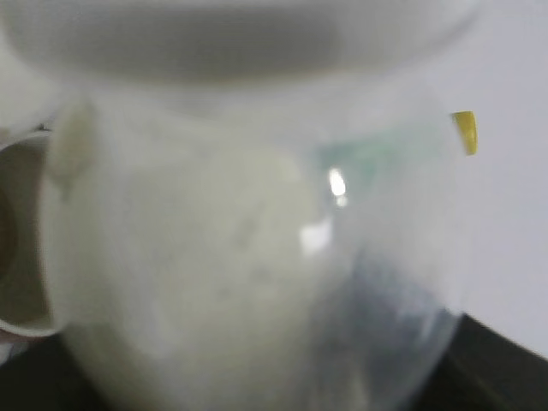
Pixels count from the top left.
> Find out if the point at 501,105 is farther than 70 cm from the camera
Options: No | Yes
No
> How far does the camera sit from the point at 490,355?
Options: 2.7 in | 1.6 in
2.7 in
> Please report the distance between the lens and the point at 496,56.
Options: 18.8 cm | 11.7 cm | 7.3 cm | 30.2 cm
30.2 cm
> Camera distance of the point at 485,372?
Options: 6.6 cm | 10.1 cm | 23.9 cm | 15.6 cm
6.6 cm
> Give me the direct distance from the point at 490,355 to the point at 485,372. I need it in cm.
0.5 cm
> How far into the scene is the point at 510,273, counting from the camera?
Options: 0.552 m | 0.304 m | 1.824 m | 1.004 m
0.304 m
